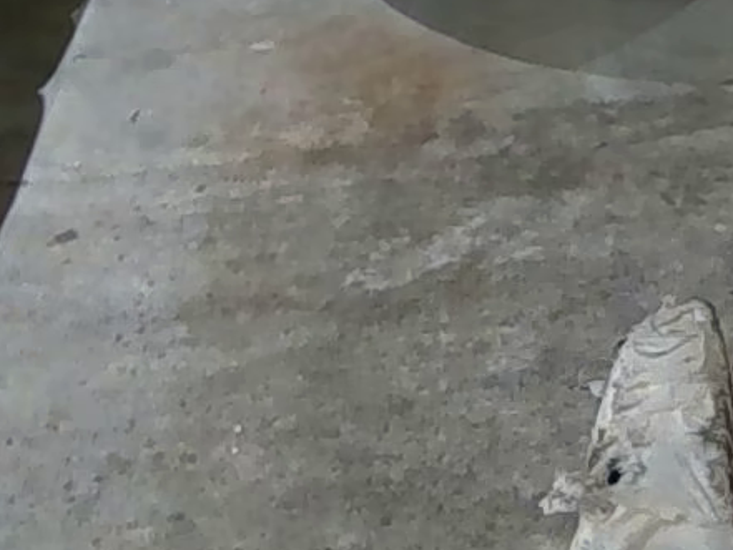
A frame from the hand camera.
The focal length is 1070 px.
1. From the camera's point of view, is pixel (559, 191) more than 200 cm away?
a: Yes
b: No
b
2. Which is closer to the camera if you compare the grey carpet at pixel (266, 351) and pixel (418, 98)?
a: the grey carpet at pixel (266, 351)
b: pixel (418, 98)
a
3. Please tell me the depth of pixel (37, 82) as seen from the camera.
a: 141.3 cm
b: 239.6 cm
a
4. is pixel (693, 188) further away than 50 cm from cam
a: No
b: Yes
b
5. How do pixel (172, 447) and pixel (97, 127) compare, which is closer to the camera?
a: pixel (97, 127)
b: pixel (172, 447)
b
